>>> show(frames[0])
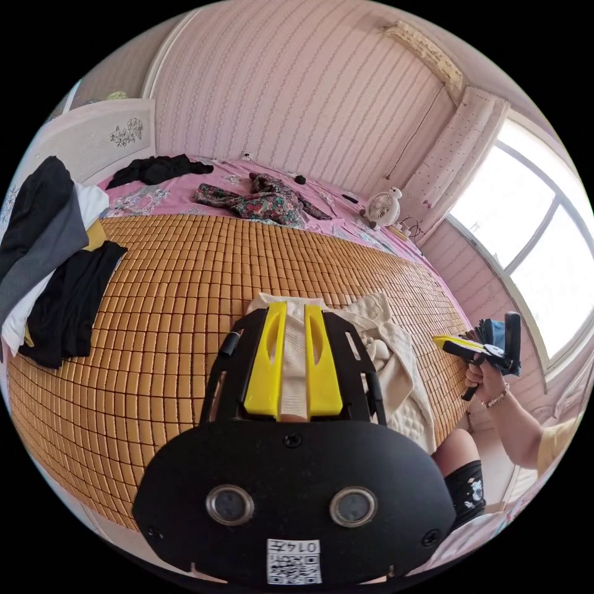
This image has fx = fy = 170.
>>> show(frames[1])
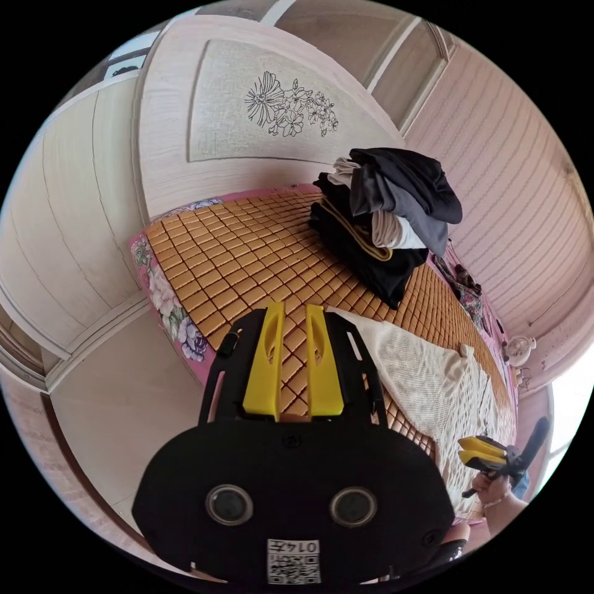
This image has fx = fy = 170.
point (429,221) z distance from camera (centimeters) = 34.5
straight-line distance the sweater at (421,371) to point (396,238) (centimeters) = 33.8
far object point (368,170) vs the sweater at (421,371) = sweater at (421,371)
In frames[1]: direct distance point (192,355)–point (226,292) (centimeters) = 13.6
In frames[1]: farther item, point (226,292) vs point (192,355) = point (226,292)
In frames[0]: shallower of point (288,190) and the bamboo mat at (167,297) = bamboo mat at (167,297)
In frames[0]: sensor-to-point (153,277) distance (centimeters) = 37.3
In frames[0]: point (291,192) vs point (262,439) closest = point (262,439)
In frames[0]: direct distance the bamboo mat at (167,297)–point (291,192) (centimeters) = 85.5
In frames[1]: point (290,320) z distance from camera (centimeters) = 33.5
